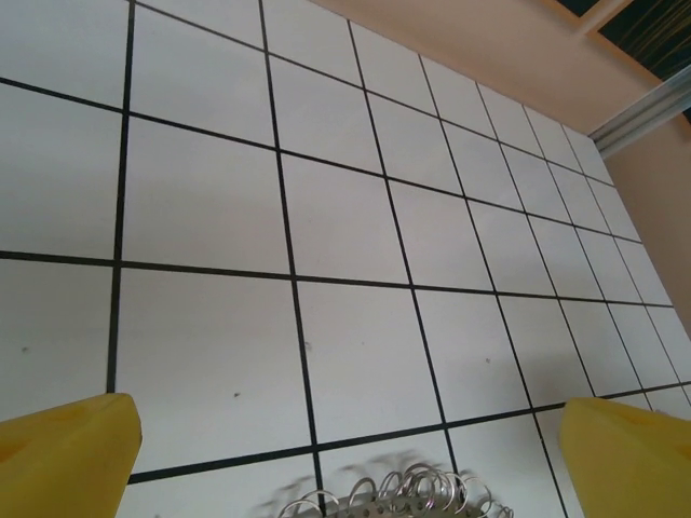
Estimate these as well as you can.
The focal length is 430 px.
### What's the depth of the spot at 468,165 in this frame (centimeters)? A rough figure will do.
45 centimeters.

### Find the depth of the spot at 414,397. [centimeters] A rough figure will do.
28 centimeters.

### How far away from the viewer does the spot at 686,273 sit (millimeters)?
647 millimeters.

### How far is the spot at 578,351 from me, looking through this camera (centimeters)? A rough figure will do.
41 centimeters.

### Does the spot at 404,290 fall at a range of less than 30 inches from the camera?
Yes.

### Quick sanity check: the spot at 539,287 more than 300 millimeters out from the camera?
Yes.

